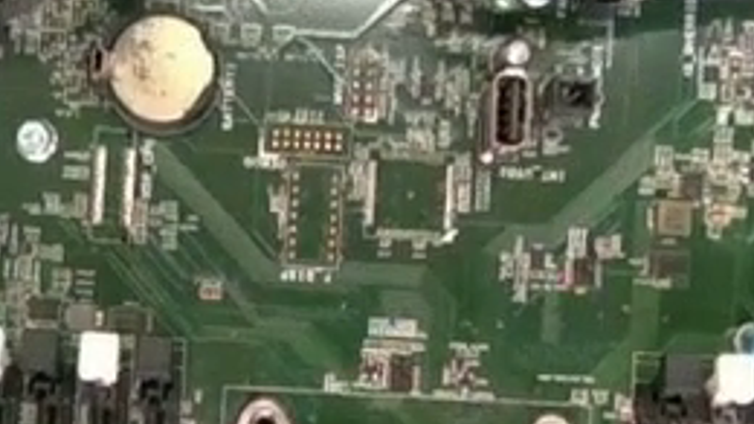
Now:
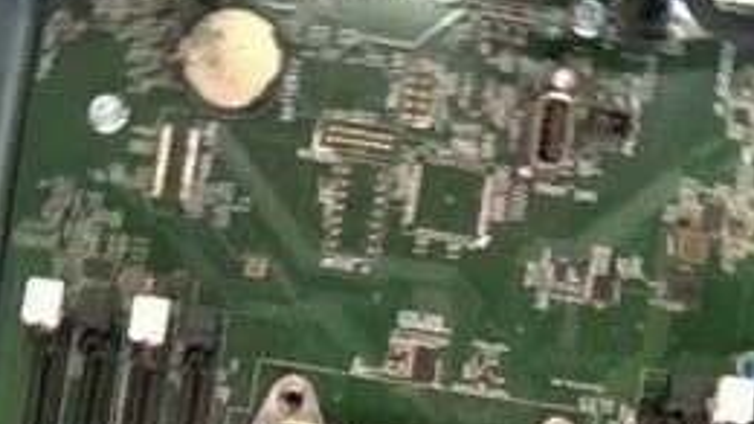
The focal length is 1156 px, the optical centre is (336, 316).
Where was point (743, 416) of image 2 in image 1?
[746, 394]
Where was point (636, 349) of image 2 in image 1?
[625, 334]
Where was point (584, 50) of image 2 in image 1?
[536, 22]
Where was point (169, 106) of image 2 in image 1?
[101, 126]
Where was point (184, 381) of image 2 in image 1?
[146, 419]
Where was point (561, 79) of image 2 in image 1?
[514, 55]
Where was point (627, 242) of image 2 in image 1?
[604, 220]
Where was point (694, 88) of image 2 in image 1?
[658, 50]
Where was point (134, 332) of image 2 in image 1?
[86, 372]
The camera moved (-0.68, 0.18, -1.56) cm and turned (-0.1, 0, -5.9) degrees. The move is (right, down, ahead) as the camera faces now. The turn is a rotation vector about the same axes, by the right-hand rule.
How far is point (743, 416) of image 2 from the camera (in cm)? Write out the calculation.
Same point in image 1: (746, 394)
Lens distortion: small
Without the rotation = (746, 394) rotated by (0.1, 0, 5.9) degrees = (736, 434)
Parallax in y = 434 - 416 = 18 px
Pixels from centre = 434 - 316 = 118 px
Depth = (focal length * move down - pixels from centre * move ahead) / parallax = (1156 * 0.18 - 118 * (-1.56)) / 18 = (208.08 - (-184.08)) / 18 = 392.16 / 18 = 21.8 cm
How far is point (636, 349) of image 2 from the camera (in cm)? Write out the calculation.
Same point in image 1: (625, 334)
Lens distortion: small
Without the rotation = (625, 334) rotated by (0.1, 0, 5.9) degrees = (622, 362)
Parallax in x = 622 - 636 = -14 px
Pixels from centre = 622 - 336 = 286 px
Depth = (focal length * move right - pixels from centre * move ahead) / parallax = (1156 * (-0.68) - 286 * (-1.56)) / (-14) = (-786.08 - (-446.16)) / (-14) = -339.92 / (-14) = 24.3 cm
